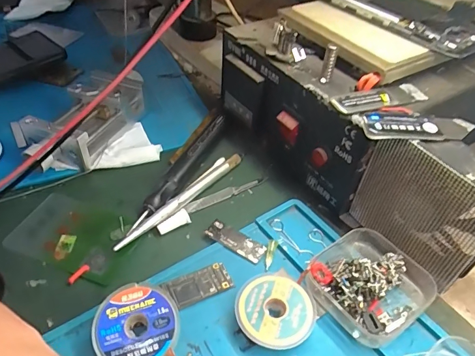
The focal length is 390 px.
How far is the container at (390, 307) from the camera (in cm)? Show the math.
Opposite edges: (329, 245), (411, 324)
Real size across the view ≈ 7.0 cm
Size in pixels = √((411 - 329)² + (324 - 245)²) = 114 px
Distance from the camera = focal length × real size / size in pixels = 390 × 7.0 / 114 = 23.9 cm
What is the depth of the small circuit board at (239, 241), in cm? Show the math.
Opposite edges: (209, 226), (262, 256)
Real size across the view ≈ 4.3 cm
Size in pixels = √((262 - 209)² + (256 - 226)²) = 61 px
Distance from the camera = focal length × real size / size in pixels = 390 × 4.3 / 61 = 27.5 cm
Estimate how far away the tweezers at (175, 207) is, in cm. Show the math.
Opposite edges: (114, 251), (240, 156)
Real size across the view ≈ 12.0 cm
Size in pixels = √((240 - 114)² + (251 - 156)²) = 158 px
Distance from the camera = focal length × real size / size in pixels = 390 × 12.0 / 158 = 29.6 cm
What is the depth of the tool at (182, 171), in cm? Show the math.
Opposite edges: (220, 111), (130, 233)
Real size across the view ≈ 12.1 cm
Size in pixels = √((220 - 130)² + (233 - 111)²) = 152 px
Distance from the camera = focal length × real size / size in pixels = 390 × 12.1 / 152 = 31.0 cm
